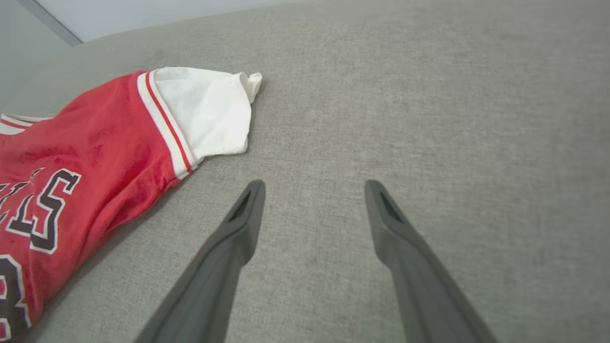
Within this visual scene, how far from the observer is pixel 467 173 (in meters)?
0.15

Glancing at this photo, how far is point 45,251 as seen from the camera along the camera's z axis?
6.99 inches

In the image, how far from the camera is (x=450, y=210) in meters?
0.15

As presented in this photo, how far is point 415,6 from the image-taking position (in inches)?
9.94

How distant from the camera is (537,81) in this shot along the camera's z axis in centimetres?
17.2

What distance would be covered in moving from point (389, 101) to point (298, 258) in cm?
13.4

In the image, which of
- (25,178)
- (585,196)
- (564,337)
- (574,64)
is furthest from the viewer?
(25,178)

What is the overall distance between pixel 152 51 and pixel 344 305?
15.24 inches

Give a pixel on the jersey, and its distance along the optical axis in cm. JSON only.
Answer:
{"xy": [71, 176], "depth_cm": 20.4}

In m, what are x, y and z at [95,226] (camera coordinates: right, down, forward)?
(-0.153, 0.040, 0.185)

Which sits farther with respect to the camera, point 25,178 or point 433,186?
point 25,178

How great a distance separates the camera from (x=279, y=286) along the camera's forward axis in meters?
0.15

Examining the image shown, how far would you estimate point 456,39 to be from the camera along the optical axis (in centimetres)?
21.1

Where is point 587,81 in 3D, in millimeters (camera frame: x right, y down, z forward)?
(196, -63, 163)

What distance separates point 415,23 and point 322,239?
0.22m

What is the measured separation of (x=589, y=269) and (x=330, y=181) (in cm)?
14.5

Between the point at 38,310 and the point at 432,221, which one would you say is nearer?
the point at 432,221

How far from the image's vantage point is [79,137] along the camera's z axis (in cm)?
21.4
